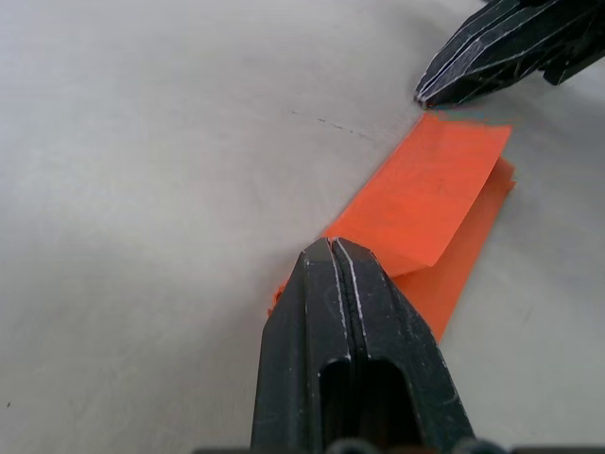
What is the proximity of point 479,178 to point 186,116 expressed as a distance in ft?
0.306

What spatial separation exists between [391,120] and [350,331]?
0.333 ft

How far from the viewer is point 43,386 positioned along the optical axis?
0.243 feet

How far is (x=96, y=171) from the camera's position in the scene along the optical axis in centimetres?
10.1

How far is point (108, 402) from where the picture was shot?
7.5cm

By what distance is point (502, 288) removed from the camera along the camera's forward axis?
0.114 meters

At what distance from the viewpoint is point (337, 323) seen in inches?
2.49

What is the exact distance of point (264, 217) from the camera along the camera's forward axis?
0.107 metres

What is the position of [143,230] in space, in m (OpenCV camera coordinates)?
(-0.041, 0.001, 0.095)

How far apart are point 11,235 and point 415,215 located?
10.2 centimetres

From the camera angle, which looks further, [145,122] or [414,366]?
[145,122]

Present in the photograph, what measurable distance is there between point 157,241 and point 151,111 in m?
0.046

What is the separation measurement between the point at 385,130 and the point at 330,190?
0.038 metres

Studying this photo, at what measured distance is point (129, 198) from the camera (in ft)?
0.325

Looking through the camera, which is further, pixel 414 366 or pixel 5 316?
pixel 5 316

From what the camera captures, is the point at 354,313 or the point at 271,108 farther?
the point at 271,108

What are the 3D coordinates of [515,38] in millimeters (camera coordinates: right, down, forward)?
(76, -67, 132)

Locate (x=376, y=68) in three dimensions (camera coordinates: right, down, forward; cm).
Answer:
(3.0, -6.5, 15.3)

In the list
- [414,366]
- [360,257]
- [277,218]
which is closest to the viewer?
[414,366]

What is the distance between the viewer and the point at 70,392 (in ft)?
0.244

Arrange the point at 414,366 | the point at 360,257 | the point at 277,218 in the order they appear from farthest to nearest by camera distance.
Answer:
the point at 277,218 → the point at 360,257 → the point at 414,366

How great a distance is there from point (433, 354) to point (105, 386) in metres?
0.065

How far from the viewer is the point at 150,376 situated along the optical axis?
7.9 cm
